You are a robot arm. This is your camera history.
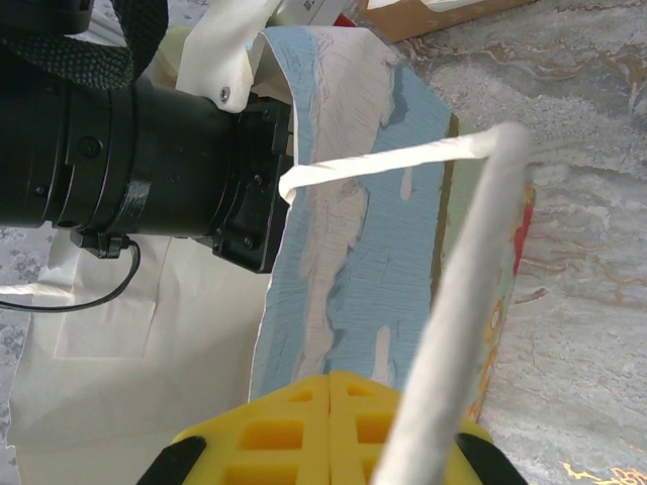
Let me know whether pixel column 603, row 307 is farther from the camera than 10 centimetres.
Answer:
Yep
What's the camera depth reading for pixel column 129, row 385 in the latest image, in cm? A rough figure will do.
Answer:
20 centimetres
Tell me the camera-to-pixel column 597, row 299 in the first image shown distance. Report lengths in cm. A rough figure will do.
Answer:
26 centimetres
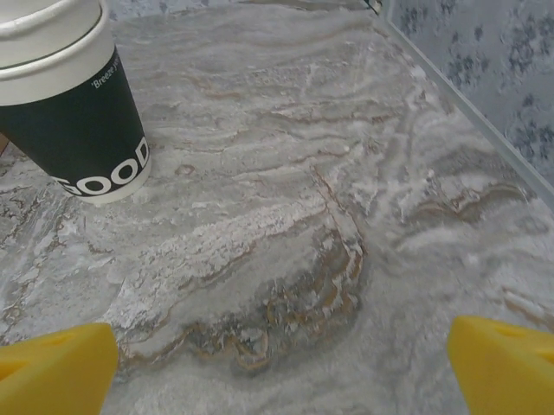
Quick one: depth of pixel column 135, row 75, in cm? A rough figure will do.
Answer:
33 centimetres
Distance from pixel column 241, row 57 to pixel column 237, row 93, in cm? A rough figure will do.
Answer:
6 centimetres
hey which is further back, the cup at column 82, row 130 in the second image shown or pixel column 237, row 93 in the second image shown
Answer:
Pixel column 237, row 93 in the second image shown
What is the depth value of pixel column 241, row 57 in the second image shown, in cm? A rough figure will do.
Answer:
34 centimetres
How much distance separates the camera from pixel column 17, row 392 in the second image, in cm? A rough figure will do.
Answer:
6 centimetres
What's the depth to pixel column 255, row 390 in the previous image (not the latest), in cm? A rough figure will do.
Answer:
10 centimetres
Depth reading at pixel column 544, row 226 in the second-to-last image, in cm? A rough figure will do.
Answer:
29 centimetres
